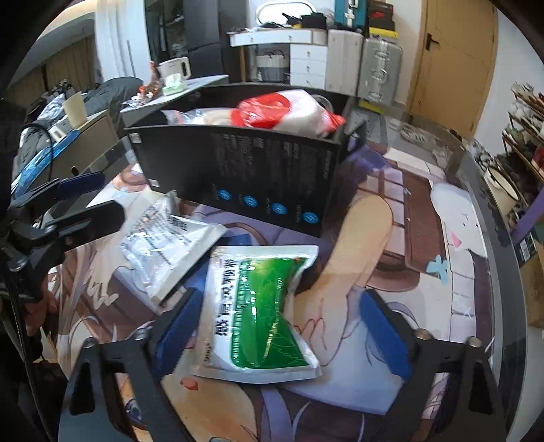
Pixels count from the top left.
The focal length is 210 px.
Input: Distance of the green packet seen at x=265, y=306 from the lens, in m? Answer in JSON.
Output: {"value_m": 0.099}
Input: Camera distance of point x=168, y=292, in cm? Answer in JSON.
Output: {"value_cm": 11.8}
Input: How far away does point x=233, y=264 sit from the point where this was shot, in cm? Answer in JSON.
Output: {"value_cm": 11.7}
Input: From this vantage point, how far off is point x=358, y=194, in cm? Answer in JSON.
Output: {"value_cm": 17.9}
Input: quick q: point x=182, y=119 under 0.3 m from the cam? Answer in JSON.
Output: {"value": true}
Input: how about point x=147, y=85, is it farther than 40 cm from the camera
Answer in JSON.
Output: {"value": true}
